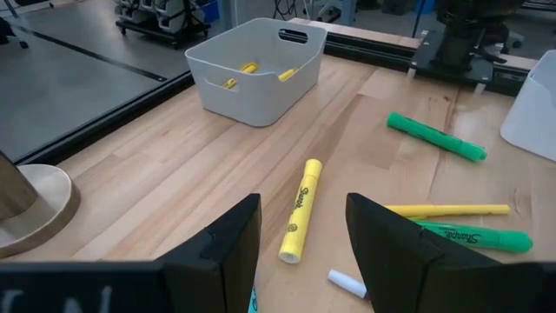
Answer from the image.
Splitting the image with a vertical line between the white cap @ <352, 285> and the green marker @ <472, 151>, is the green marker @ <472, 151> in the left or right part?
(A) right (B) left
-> A
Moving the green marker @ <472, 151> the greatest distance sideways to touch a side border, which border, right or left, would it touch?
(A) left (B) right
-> A
